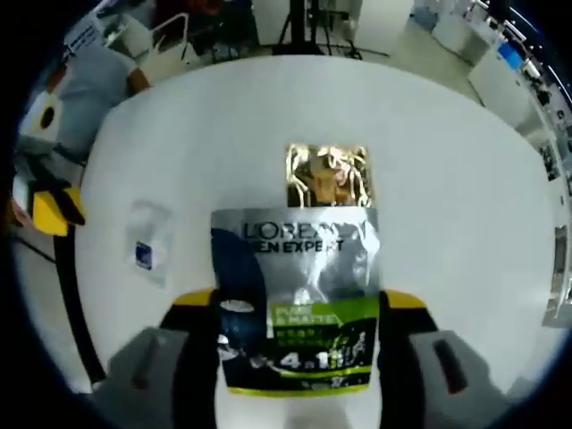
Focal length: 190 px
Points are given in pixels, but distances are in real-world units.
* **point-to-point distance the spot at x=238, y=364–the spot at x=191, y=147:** 7.2 inches
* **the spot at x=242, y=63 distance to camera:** 6.4 inches
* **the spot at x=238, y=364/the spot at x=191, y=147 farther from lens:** the spot at x=191, y=147
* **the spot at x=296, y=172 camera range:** 5.2 inches
